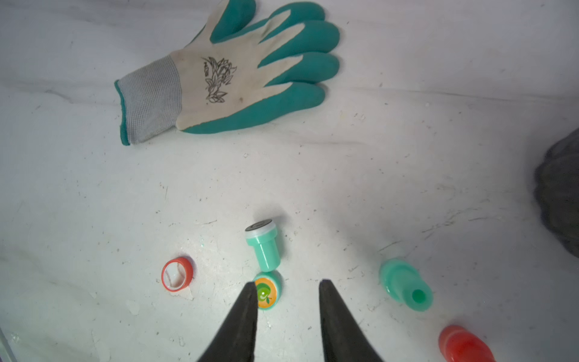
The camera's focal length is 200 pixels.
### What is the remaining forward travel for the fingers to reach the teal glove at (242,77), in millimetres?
148 millimetres

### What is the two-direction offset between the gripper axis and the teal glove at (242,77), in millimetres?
left 43 millimetres and up 80 millimetres

